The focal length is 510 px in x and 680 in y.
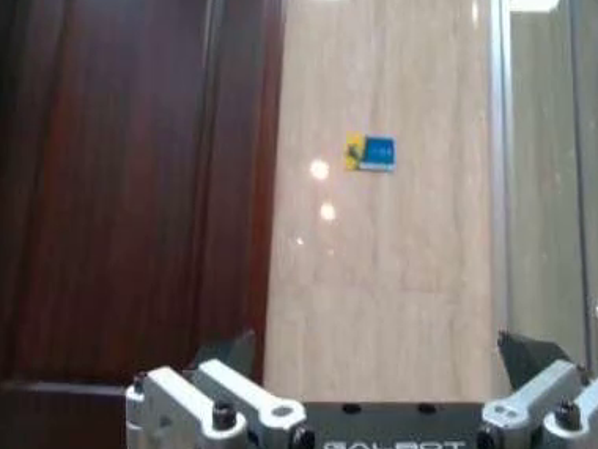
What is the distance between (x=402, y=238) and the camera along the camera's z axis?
1178 millimetres

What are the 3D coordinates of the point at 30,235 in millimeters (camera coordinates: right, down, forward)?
(-652, 16, 1320)

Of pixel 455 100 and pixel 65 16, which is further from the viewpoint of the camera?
pixel 65 16

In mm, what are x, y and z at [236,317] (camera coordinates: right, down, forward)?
(-144, 163, 1250)

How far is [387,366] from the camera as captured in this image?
1144mm

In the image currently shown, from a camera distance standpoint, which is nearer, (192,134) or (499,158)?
(499,158)

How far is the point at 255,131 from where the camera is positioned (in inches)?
47.67

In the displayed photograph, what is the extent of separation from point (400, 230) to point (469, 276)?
181 mm

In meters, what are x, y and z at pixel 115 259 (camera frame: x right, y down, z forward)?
(-0.442, 0.060, 1.299)

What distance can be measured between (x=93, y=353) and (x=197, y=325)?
0.246m

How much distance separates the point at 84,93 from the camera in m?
1.366

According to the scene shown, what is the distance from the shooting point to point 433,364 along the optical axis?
1.143 m

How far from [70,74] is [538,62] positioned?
46.00 inches

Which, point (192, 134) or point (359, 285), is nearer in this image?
point (359, 285)

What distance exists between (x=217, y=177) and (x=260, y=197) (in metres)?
0.175

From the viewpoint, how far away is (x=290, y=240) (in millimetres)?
1183

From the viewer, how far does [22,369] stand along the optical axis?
127.2cm

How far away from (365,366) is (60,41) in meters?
1.013

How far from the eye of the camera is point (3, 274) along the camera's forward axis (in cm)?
130.8

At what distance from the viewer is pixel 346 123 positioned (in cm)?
121.4

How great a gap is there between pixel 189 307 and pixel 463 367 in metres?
0.652
